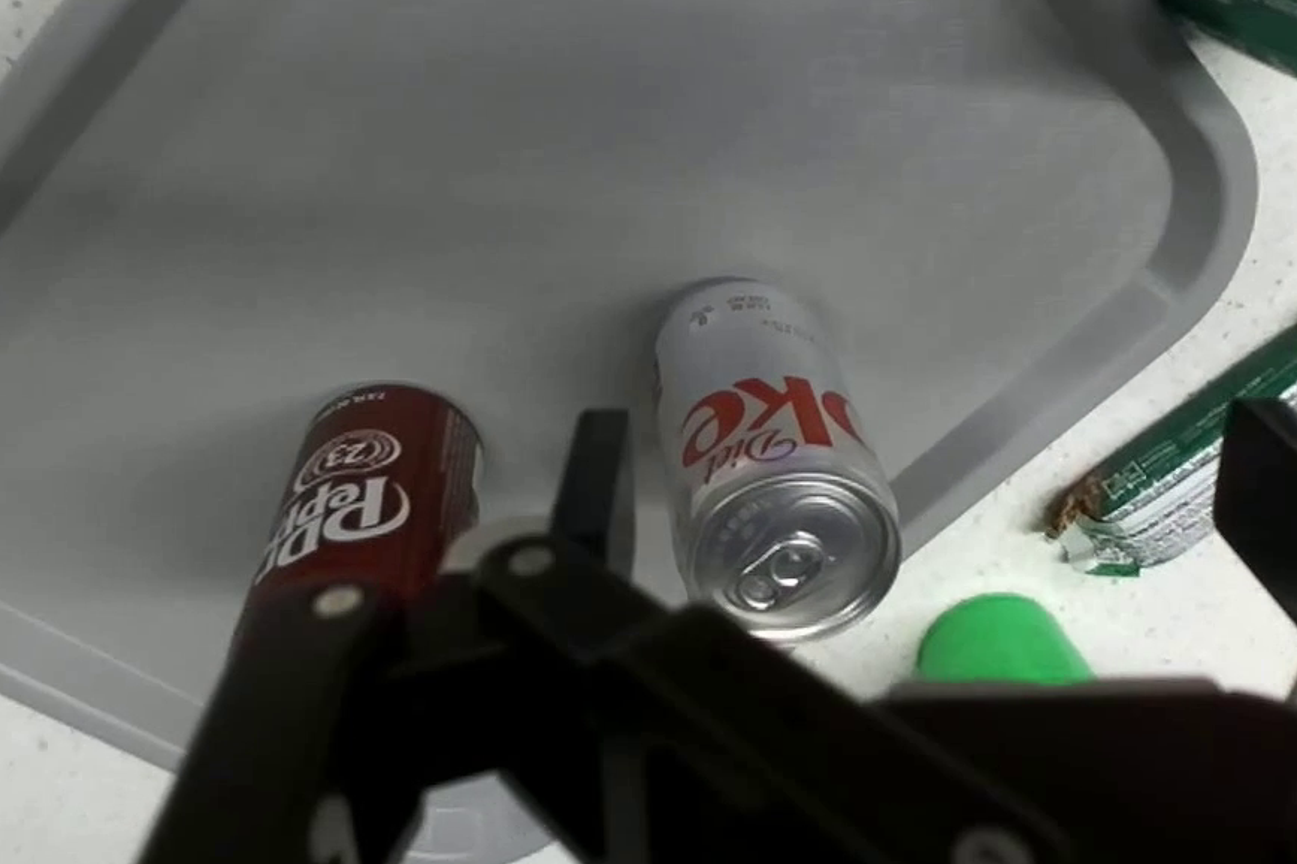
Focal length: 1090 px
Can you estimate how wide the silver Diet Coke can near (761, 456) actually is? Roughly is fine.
~53 mm
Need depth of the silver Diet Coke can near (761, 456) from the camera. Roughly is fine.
~262 mm
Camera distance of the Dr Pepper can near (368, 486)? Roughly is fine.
~296 mm
